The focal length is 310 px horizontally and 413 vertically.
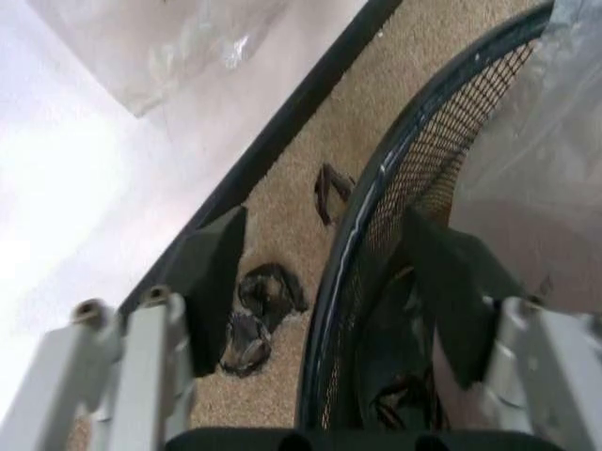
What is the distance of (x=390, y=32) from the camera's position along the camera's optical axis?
41.4cm

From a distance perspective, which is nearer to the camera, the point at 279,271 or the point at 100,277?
the point at 100,277

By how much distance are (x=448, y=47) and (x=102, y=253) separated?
435 millimetres

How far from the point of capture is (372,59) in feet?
1.34

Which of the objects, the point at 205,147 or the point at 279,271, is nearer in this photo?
the point at 205,147

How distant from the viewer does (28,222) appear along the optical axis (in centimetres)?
18.5

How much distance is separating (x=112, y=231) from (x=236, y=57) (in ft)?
0.47

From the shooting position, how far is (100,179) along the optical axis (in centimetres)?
20.7

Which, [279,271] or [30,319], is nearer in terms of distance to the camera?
[30,319]

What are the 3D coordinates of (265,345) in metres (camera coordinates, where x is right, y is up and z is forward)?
(-0.041, -0.102, 0.345)

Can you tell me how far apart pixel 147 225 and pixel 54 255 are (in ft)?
0.23

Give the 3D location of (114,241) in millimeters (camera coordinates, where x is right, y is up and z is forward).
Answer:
(-152, -10, 246)

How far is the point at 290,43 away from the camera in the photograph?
0.28m

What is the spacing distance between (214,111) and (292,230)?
0.15 metres

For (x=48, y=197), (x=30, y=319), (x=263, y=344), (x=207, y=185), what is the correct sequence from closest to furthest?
(x=48, y=197) < (x=30, y=319) < (x=207, y=185) < (x=263, y=344)

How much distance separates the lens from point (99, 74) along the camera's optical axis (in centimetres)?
15.2

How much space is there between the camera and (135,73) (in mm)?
164

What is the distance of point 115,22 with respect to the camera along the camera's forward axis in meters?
0.14

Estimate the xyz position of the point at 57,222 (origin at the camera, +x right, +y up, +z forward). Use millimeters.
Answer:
(-161, 1, 199)

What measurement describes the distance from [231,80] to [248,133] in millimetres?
61

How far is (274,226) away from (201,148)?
132 millimetres

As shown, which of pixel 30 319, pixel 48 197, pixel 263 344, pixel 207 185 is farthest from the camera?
pixel 263 344

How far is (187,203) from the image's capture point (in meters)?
0.29
